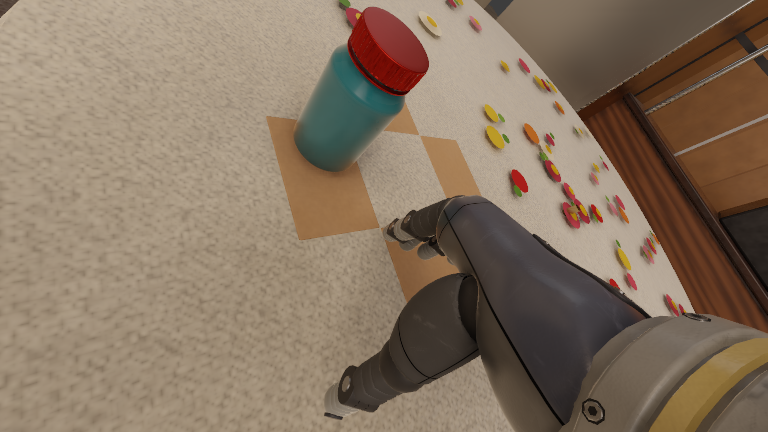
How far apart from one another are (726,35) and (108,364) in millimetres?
2518

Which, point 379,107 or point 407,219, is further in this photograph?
point 379,107

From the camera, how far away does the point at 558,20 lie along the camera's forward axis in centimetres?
176.9

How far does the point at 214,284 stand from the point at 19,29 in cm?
21.3

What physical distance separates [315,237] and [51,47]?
22.3 centimetres

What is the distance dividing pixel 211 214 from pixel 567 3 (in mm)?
2373

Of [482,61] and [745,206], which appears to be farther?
[745,206]

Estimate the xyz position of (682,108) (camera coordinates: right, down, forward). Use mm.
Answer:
(2602, -937, 2429)

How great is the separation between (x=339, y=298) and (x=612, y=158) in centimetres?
227.7

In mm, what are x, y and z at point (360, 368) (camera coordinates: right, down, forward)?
(-11, 72, 131)

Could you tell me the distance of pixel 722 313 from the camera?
5.078ft

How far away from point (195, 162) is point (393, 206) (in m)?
0.191

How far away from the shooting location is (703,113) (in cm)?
234.2

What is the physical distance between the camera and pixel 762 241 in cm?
147.1

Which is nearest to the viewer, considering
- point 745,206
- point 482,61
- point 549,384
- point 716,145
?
point 549,384

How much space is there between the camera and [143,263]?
17.3 centimetres

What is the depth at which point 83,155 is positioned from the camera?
178 mm

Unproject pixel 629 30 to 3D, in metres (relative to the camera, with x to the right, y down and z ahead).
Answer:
(1.343, -1.015, 1.525)

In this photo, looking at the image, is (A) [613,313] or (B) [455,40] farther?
(B) [455,40]

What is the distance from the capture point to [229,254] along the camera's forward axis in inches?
7.99

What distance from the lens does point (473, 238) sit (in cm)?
10.6

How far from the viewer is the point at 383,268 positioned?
27.6cm

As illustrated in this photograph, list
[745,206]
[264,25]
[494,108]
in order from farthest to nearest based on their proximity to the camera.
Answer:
[745,206] > [494,108] > [264,25]
